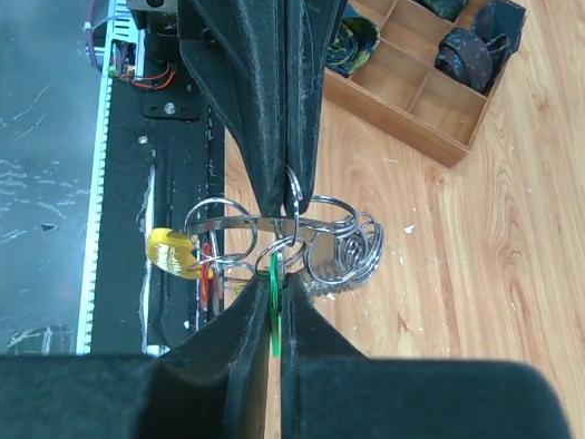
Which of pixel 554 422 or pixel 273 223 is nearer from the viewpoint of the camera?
pixel 554 422

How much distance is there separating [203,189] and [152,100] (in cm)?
12.8

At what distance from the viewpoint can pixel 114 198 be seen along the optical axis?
0.486m

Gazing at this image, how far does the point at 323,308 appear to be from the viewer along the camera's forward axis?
0.489 metres

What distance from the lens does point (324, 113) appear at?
1.865 feet

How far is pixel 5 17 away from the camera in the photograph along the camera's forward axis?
534mm

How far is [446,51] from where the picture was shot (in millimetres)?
536

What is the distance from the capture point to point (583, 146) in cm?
62.5

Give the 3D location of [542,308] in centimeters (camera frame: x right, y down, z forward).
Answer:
(31.3, 11.1, 53.4)

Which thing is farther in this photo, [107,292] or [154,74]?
[154,74]

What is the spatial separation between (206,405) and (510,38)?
0.648 metres

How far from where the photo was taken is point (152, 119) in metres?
0.522

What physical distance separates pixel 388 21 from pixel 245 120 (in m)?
0.568

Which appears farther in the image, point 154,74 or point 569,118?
point 569,118

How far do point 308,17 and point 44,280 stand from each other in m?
0.441

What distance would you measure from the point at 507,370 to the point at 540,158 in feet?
2.194

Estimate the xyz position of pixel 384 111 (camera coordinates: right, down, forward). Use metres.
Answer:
(0.116, -0.134, 0.543)

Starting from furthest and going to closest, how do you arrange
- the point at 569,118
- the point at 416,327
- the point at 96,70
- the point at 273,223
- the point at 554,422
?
the point at 569,118 > the point at 96,70 > the point at 416,327 > the point at 273,223 > the point at 554,422

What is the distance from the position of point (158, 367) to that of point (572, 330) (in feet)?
2.051

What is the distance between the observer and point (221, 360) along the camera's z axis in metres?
0.075

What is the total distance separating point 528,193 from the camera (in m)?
0.583

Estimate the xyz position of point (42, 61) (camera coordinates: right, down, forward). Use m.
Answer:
(-0.301, -0.190, 0.524)

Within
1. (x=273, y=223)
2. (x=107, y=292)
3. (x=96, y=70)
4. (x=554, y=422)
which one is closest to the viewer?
(x=554, y=422)
